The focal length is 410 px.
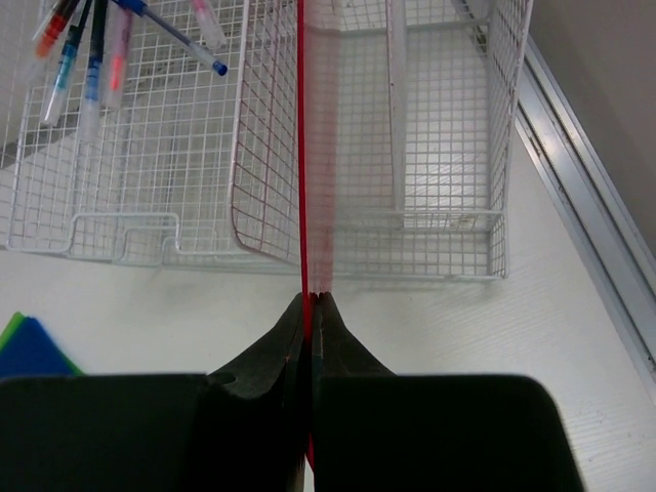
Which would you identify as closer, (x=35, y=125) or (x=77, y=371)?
(x=35, y=125)

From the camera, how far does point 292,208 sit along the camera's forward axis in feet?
1.599

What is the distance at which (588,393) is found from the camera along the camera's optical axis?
39.7cm

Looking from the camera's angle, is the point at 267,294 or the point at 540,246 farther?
the point at 267,294

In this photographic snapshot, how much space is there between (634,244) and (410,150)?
0.834ft

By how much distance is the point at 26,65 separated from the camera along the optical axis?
0.328 meters

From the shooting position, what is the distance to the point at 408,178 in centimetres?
46.2

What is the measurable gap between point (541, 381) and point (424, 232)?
0.634 ft

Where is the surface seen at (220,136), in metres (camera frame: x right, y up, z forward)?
(-0.141, 0.145, 0.523)

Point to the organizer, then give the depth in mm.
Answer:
[410, 154], 466 mm

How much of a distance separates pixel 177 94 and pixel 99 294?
290mm

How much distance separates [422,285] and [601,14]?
0.303m

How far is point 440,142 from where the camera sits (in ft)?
1.513

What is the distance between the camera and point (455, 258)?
0.440m

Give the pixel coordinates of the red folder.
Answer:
(303, 154)

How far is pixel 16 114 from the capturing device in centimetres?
57.4

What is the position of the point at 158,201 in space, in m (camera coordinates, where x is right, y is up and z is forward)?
(-0.228, 0.063, 0.536)

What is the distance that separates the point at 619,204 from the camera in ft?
1.403
